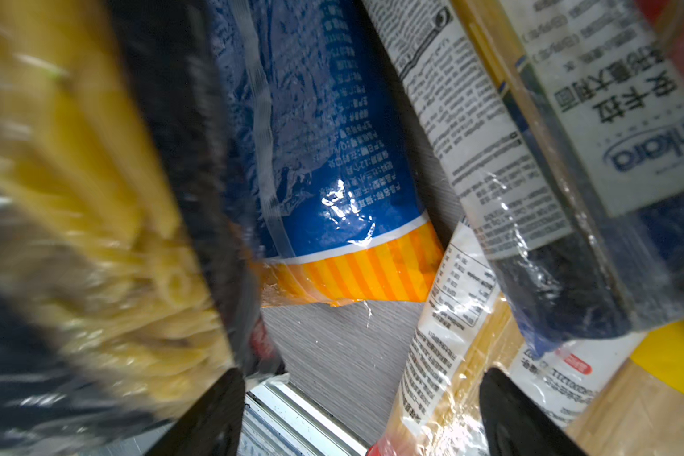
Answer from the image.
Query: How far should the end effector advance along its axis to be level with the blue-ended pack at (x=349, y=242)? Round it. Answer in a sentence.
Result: The axial distance from the jaws to the blue-ended pack at (x=349, y=242) is 8cm.
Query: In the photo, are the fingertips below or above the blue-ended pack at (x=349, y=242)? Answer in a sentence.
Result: The fingertips appear below the blue-ended pack at (x=349, y=242) in the photo.
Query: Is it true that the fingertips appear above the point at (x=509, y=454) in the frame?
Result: Yes.
